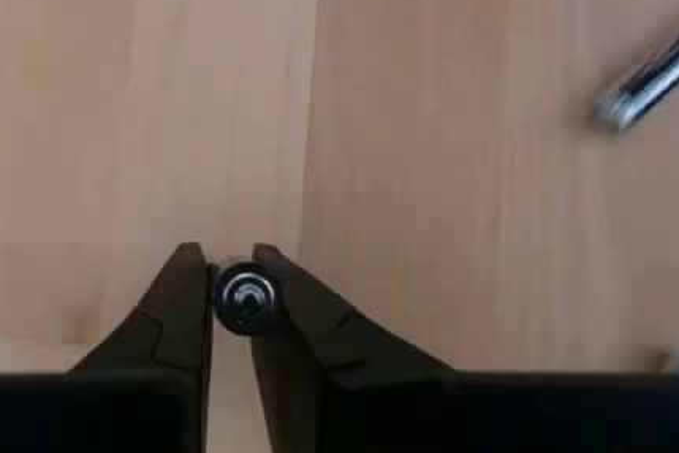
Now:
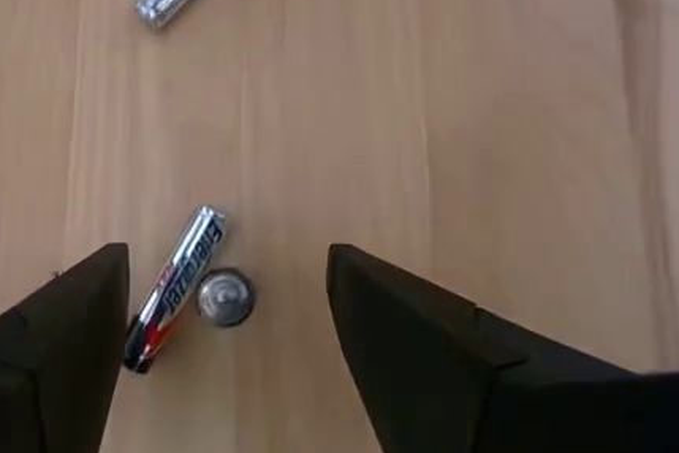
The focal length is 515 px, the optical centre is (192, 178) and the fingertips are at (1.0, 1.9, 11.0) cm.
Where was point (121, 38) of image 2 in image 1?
[557, 132]
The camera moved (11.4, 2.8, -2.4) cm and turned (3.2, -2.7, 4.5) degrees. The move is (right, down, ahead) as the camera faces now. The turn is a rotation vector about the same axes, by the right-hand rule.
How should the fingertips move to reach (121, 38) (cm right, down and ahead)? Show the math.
Same point in image 1: (557, 132)
Lens distortion: small
Corrected for the turn = (557, 132) rotated by (-3.2, 2.7, -4.5) degrees = (589, 129)
Disparity in x = 589 − 121 = 468 px
Pixels from centre = 589 − 192 = 397 px
Depth = (focal length × move right − pixels from centre × move ahead) ÷ disparity = (515 × 11.4 − 397 × (-2.4)) ÷ 468 = (5871 − (-952.8)) ÷ 468 = 6823.8 ÷ 468 = 14.6 cm
Right of the camera = (x − centre x) × depth ÷ focal length = (121 − 192) × 14.6 ÷ 515 = -2.0 cm
Down from the camera = (y − centre y) × depth ÷ focal length = (38 − 178) × 14.6 ÷ 515 = -4.0 cm
Offset = (right, down, depth) − fingertips = (-2.0, -4.0, 14.6) − (1.0, 1.9, 11.0) = (-3.0, -5.9, 3.6) cm
Would the fingertips close on that exact spot? no
